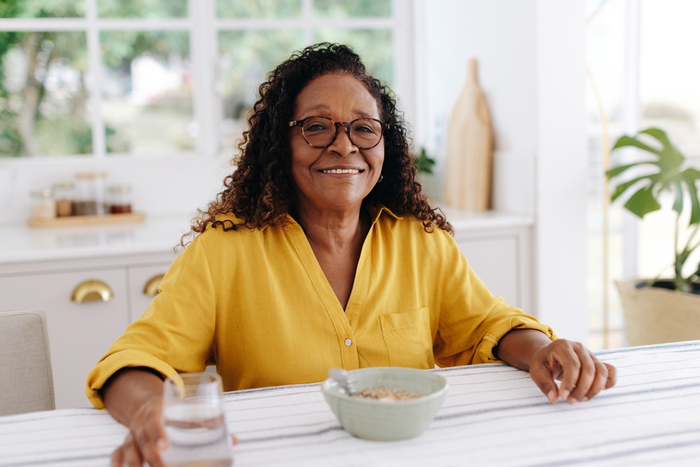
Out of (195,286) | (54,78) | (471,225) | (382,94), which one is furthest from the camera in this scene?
(54,78)

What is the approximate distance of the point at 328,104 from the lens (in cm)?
135

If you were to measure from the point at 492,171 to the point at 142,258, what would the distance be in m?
1.39

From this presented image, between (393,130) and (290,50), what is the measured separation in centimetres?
163

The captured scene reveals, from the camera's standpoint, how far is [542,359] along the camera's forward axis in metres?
1.09

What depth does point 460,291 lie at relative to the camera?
4.64 ft

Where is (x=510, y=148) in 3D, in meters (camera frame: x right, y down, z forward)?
(0.62, -0.33, 2.58)

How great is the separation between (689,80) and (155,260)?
247 cm

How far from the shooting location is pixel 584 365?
1.05m

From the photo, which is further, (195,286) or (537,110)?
(537,110)

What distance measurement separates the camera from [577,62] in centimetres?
239

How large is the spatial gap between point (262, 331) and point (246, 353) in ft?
0.19

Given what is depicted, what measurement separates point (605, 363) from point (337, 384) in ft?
1.48

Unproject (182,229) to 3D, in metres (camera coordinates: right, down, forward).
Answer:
(-0.58, -0.01, 2.30)

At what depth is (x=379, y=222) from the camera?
148 centimetres

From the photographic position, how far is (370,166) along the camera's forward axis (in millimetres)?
1399

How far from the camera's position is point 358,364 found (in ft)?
4.24

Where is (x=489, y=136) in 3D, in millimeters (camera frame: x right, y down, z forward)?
(552, -382, 2633)

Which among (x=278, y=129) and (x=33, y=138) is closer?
(x=278, y=129)

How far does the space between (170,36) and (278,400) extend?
88.6 inches

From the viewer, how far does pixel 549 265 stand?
245 cm

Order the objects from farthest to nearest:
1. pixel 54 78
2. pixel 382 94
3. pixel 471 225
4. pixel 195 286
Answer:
pixel 54 78 > pixel 471 225 > pixel 382 94 > pixel 195 286
